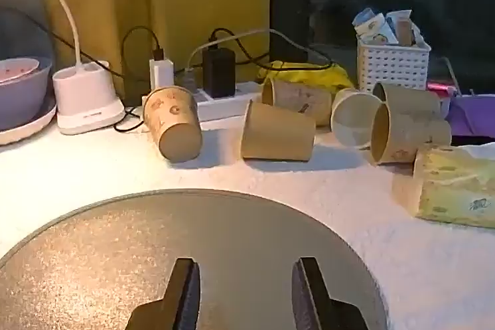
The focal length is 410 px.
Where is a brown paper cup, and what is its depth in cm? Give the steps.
Pixel: (170, 113)
Edge pixels: (149, 129), (198, 118)
Size in the image = √((198 - 149)² + (129 - 118)²) = 50 px
True size ≈ 6.0 cm
Depth = focal length × true size / size in the image = 410 × 6.0 / 50 = 49.2 cm
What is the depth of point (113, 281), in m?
0.303
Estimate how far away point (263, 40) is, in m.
0.625
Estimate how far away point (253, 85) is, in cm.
64.8
